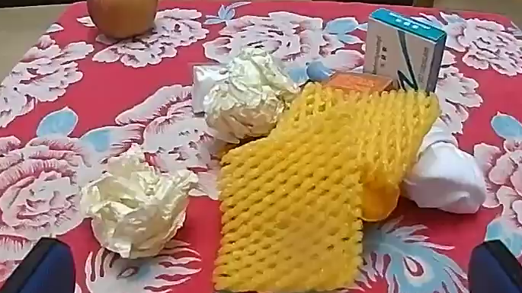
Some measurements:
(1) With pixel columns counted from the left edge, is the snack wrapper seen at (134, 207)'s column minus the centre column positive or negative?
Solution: negative
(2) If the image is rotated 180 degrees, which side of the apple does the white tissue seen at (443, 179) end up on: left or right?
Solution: left
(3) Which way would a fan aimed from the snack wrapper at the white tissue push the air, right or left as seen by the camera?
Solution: right
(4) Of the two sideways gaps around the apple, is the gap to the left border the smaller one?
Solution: yes
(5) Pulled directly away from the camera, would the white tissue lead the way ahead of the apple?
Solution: no
